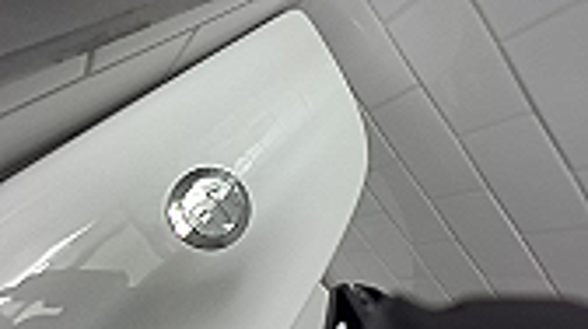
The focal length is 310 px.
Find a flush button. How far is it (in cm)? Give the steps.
Location: (208, 208)
Edges: (166, 208), (250, 208)
Span in the image = 250 - 166 = 84 px
Actual span: about 5.9 cm
Distance from the camera = focal length * actual span / span in the image = 310 * 5.9 / 84 = 21.8 cm
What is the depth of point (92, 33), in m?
0.126
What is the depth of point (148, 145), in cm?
21.0
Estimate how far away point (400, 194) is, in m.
0.452
